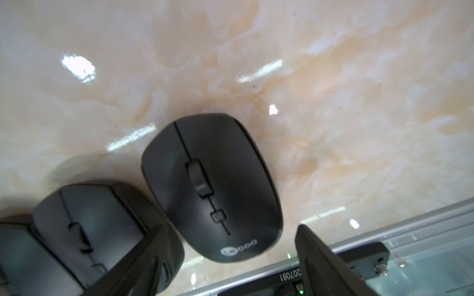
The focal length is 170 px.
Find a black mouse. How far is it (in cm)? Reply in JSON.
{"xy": [206, 173], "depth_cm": 7.0}
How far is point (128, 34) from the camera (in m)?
0.062
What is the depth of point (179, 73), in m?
0.071
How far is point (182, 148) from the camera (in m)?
0.068
